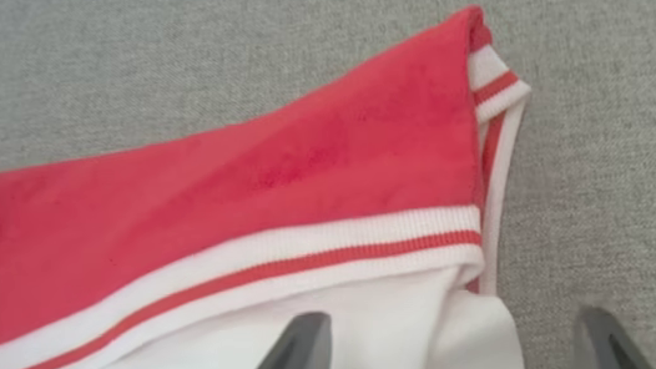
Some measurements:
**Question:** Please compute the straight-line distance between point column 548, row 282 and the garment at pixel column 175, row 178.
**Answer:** 9.6cm

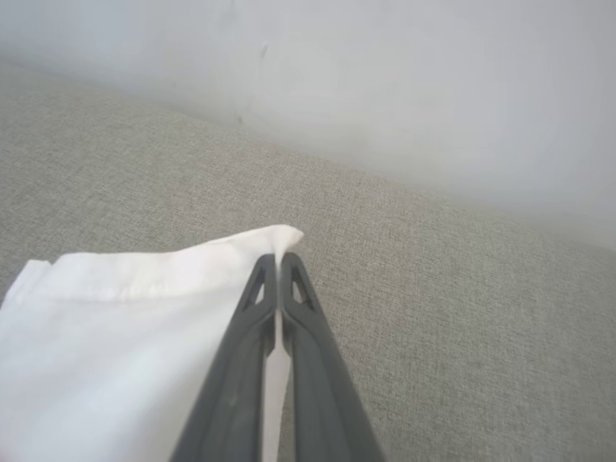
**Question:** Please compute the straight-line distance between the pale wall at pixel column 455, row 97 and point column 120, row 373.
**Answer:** 35.8cm

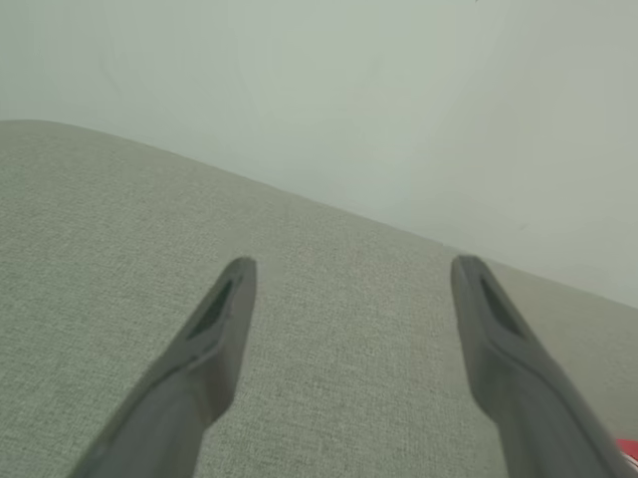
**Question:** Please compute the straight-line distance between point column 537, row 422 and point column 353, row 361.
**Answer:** 22.5cm

